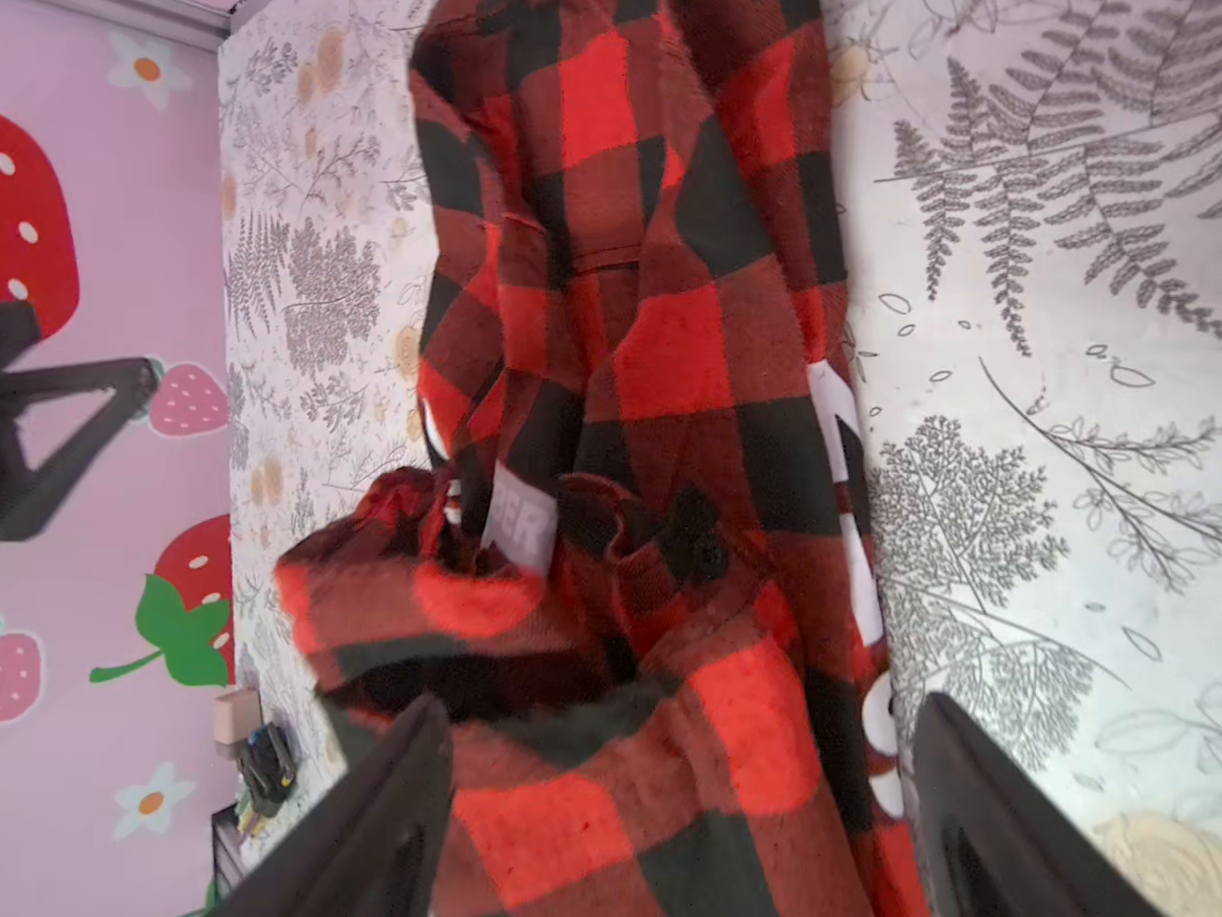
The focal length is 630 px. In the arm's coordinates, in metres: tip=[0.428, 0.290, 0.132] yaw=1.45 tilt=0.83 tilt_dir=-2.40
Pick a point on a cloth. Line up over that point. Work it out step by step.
Cloth: pixel (614, 583)
Spot straight below the gripper: (927, 573)
Error right in the picture ~ -0.072 m
Error up in the picture ~ -0.003 m
Picture right, in the arm's axes = (cos(yaw), sin(yaw)) = (cos(1.45), sin(1.45)) = (0.121, 0.993)
Picture up, in the arm's axes = (-sin(yaw), cos(yaw)) = (-0.993, 0.121)
Move = error right * picture right + error up * picture up = -0.072 * (0.121, 0.993) + (-0.003) * (-0.993, 0.121) = (-0.006, -0.072) m
New position = tip + move = (0.428, 0.290) + (-0.006, -0.072) = (0.422, 0.218) m
Distance to move = sqrt((-0.006)**2 + (-0.072)**2) = 0.072 m
Lined up to begin with (within 0.02 m)? 0.072 >= 0.02, so no
